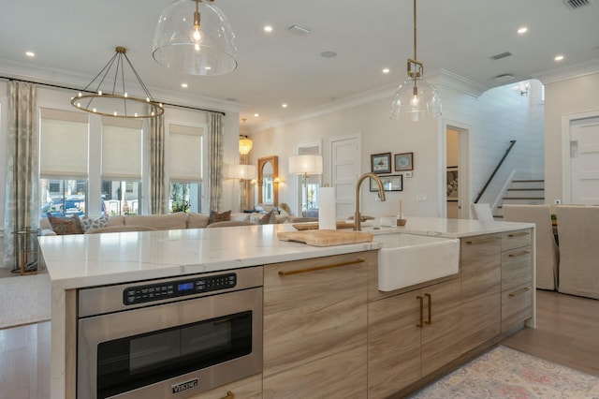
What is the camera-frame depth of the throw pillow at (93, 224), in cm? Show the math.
Edge pixels: (81, 225), (108, 219)
True size across the view ≈ 38.2 cm
Size in pixels = sqrt((108 - 81)^2 + (225 - 219)^2) = 28 px
Focal length ≈ 340 px
Distance from the camera = focal length * true size / size in pixels = 340 * 38.2 / 28 = 463.9 cm
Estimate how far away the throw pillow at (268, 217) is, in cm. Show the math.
Edge pixels: (258, 220), (276, 220)
True size across the view ≈ 27.4 cm
Size in pixels = 276 - 258 = 18 px
Distance from the camera = focal length * true size / size in pixels = 340 * 27.4 / 18 = 517.6 cm
